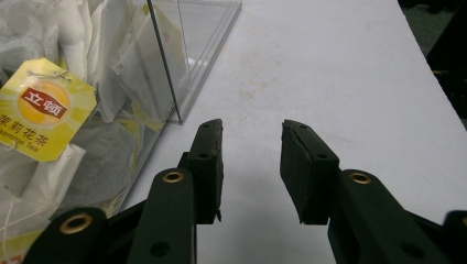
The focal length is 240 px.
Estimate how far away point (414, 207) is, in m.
0.126
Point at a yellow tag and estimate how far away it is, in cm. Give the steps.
Position in the image: (47, 99)
Edge pixels: (14, 148), (65, 71)
Span in the image = sqrt((65 - 14)**2 + (148 - 71)**2) = 92 px
Actual span ~ 3.2 cm
Depth = focal length * actual span / span in the image = 240 * 3.2 / 92 = 8.3 cm
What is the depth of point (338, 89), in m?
0.184
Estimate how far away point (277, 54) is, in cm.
21.5
